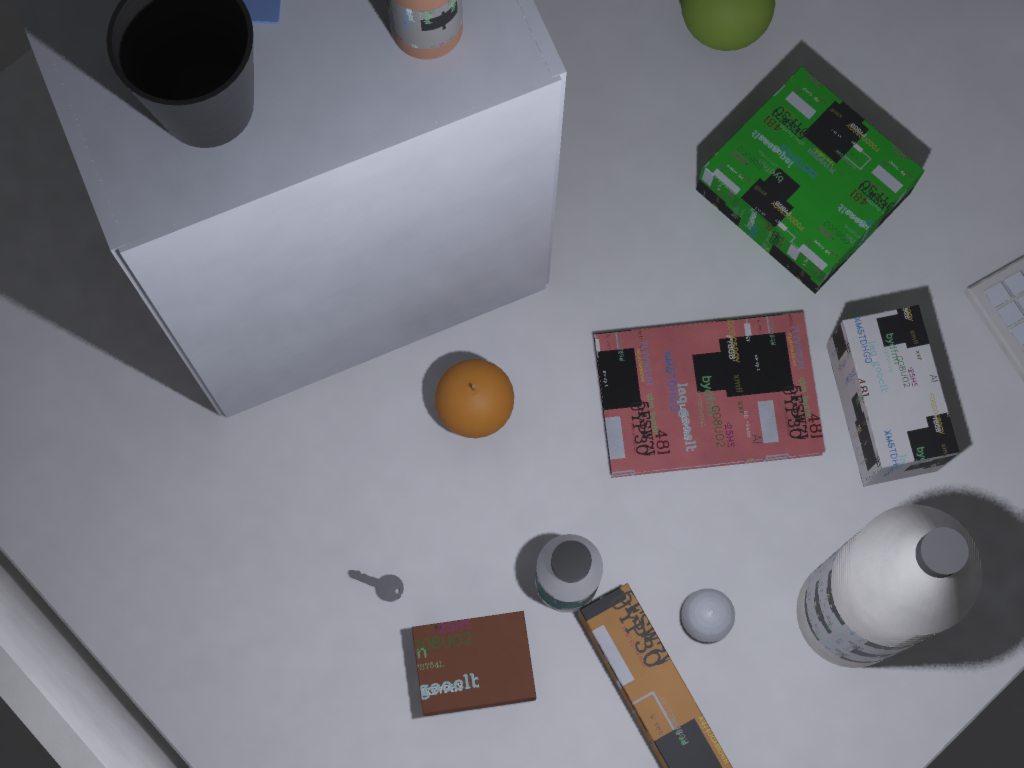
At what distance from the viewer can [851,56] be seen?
1.55 metres

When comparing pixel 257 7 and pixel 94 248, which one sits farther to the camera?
pixel 94 248

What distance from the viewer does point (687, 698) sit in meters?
1.38

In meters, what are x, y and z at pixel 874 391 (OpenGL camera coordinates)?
(0.282, -0.006, -1.397)

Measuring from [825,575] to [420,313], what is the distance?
14.71 inches

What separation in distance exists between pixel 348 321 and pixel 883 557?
1.443 feet

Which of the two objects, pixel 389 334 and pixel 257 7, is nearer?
pixel 257 7

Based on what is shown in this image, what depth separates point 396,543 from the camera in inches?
56.81

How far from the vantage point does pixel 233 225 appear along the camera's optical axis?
1089mm

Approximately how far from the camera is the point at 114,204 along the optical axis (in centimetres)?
106.5

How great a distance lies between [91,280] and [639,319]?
456 mm

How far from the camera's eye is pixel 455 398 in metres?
1.42

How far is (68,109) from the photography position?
1079 mm

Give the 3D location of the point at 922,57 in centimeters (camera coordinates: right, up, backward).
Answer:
(35.4, 28.1, -154.9)

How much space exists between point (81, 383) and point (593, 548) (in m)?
0.45

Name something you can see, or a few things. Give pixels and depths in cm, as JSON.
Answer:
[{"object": "box", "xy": [473, 663], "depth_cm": 139.1}, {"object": "ball", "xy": [708, 615], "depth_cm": 138.8}]

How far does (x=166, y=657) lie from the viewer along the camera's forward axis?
1420mm
